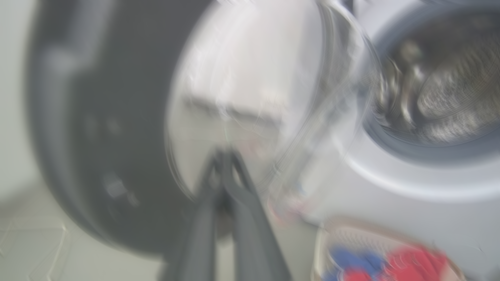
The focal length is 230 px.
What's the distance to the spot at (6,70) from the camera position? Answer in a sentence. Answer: Along the camera's viewing axis, the spot at (6,70) is 54.7cm out.
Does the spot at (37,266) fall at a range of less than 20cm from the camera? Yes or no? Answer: No.
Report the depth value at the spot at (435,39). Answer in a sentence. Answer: The range from the camera to the spot at (435,39) is 71.5cm.
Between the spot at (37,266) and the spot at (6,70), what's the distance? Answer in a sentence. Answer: The direct distance between the spot at (37,266) and the spot at (6,70) works out to 53.1cm.
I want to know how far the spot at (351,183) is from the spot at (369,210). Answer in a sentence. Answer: In the real scene, the spot at (351,183) and the spot at (369,210) are separated by 10.0cm, point to point.
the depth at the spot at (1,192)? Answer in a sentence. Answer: In this image, the depth of the spot at (1,192) is roughly 64.0cm.
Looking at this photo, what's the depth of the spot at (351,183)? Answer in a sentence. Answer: In camera coordinates, the spot at (351,183) has a depth of 60.7cm.
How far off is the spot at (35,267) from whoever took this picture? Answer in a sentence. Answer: The camera depth at the spot at (35,267) is 55.0cm.
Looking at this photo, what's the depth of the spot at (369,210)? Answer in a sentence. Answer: The distance from the camera to the spot at (369,210) comes out to 63.1cm.
